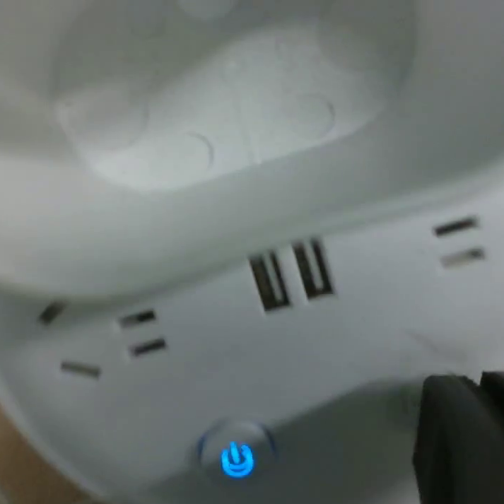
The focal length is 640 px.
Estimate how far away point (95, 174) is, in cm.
11.9
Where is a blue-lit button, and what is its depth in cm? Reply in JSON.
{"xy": [237, 451], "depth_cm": 13.4}
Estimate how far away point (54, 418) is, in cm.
13.5
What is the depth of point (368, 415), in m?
0.134
